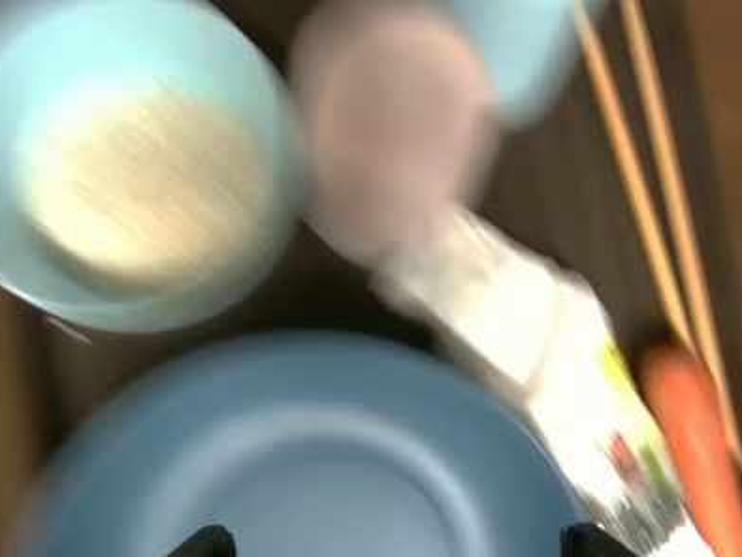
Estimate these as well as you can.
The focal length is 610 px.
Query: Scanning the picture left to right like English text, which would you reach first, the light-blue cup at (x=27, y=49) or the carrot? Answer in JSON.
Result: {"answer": "the light-blue cup"}
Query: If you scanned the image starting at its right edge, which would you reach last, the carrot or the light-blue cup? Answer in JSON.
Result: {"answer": "the light-blue cup"}
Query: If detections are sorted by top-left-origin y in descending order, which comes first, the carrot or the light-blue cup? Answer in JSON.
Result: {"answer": "the carrot"}
